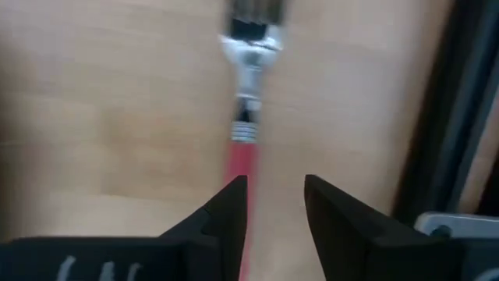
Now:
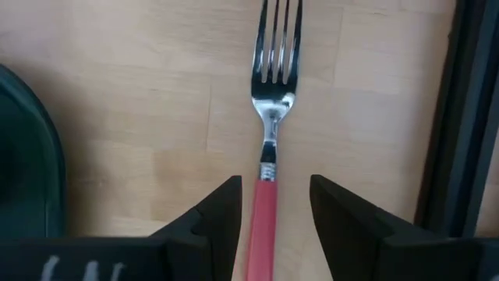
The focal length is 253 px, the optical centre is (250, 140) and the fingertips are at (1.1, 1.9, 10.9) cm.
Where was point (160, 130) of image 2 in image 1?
[102, 81]
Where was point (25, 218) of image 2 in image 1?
out of view
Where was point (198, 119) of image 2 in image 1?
[152, 65]
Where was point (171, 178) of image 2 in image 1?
[120, 141]
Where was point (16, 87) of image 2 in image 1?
out of view
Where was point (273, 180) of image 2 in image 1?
[250, 143]
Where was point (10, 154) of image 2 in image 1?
out of view
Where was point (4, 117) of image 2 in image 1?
out of view
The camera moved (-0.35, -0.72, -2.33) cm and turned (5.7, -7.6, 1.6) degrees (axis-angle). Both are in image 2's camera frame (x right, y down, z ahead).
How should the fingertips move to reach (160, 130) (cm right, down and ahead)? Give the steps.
Same point in image 1: (102, 81)
Lens distortion: small
Corrected for the turn = (102, 81) rotated by (-5.7, 7.6, -1.6) degrees = (145, 113)
Parallax in y = 113 - 130 = -17 px
Pixels from centre = 113 - 140 = -27 px
Depth = (focal length × move down - pixels from centre × move ahead) / parallax = (253 × (-0.72) - (-27) × (-2.33)) / (-17) = (-182.16 - 62.91) / (-17) = -245.07 / (-17) = 14.4 cm
Right of the camera = (x - centre x) × depth / focal length = (160 - 250) × 14.4 / 253 = -5.1 cm
Down from the camera = (y - centre y) × depth / focal length = (130 - 140) × 14.4 / 253 = -0.6 cm
From the fingertips = (right, down, depth) - fingertips = (-5.1, -0.6, 14.4) - (1.1, 1.9, 10.9) = (-6.2, -2.5, 3.5) cm
Would the fingertips close on that exact spot? no
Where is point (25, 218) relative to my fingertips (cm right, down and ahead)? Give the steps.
Same point in image 1: out of view, so can't triangulate
Depth by eye ≈ 15.0 cm
Right of the camera ≈ -13.5 cm
Down from the camera ≈ 4.7 cm
From the fingertips = (right, down, depth) - fingertips = (-13.5, 4.7, 15.0) - (1.1, 1.9, 10.9) = (-14.6, 2.8, 4.1) cm
Would the fingertips close on that exact spot? no
